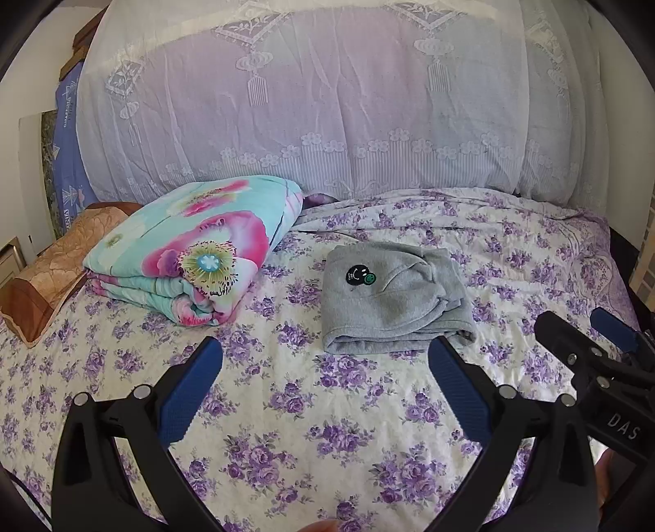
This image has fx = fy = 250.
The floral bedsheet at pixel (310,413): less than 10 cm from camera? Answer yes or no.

No.

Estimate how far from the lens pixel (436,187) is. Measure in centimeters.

55.1 cm.

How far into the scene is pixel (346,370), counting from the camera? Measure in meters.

0.327 m.

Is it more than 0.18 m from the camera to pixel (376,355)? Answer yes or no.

Yes.

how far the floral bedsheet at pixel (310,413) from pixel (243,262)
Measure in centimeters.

24.3 cm.

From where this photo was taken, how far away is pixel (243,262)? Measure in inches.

14.9 in.

